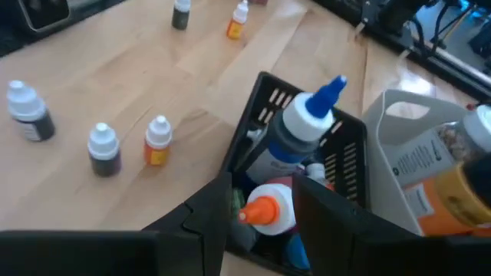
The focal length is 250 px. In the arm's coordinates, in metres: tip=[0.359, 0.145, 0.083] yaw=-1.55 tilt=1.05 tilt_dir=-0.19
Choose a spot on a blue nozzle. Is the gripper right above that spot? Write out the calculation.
Blue nozzle: at (321, 102)
Spot straight below the gripper: (250, 200)
Gap right in the image: about 0.029 m
Gap up in the image: about 0.047 m
Image right, in the arm's axes = (cos(yaw), sin(yaw)) = (cos(-1.55), sin(-1.55)) = (0.021, -1.000)
Image up, in the arm's axes = (-sin(yaw), cos(yaw)) = (1.000, 0.021)
Move = gap right * image right + gap up * image up = 0.029 * (0.021, -1.000) + 0.047 * (1.000, 0.021) = (0.048, -0.028) m
New position = tip + move = (0.359, 0.145) + (0.048, -0.028) = (0.407, 0.117) m
Length of the move = sqrt(0.048^2 + (-0.028)^2) = 0.056 m
Lined up (within 0.02 m)? 0.056 >= 0.02, so no
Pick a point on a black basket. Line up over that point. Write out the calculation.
Black basket: at (343, 141)
Spot straight below the gripper: (250, 200)
Gap right in the image: about 0.111 m
Gap up in the image: about 0.091 m
Image right, in the arm's axes = (cos(yaw), sin(yaw)) = (cos(-1.55), sin(-1.55)) = (0.021, -1.000)
Image up, in the arm's axes = (-sin(yaw), cos(yaw)) = (1.000, 0.021)
Move = gap right * image right + gap up * image up = 0.111 * (0.021, -1.000) + 0.091 * (1.000, 0.021) = (0.093, -0.109) m
New position = tip + move = (0.359, 0.145) + (0.093, -0.109) = (0.452, 0.036) m
Length of the move = sqrt(0.093^2 + (-0.109)^2) = 0.143 m
Lined up before moving (within 0.02 m)? 0.143 >= 0.02, so no
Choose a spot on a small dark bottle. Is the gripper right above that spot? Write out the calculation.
Small dark bottle: at (104, 154)
Spot straight below the gripper: (250, 200)
Gap right in the image: about -0.082 m
Gap up in the image: about 0.036 m
Image right, in the arm's axes = (cos(yaw), sin(yaw)) = (cos(-1.55), sin(-1.55)) = (0.021, -1.000)
Image up, in the arm's axes = (-sin(yaw), cos(yaw)) = (1.000, 0.021)
Move = gap right * image right + gap up * image up = -0.082 * (0.021, -1.000) + 0.036 * (1.000, 0.021) = (0.034, 0.083) m
New position = tip + move = (0.359, 0.145) + (0.034, 0.083) = (0.393, 0.228) m
Length of the move = sqrt(0.034^2 + 0.083^2) = 0.090 m
Lined up (within 0.02 m)? 0.090 >= 0.02, so no
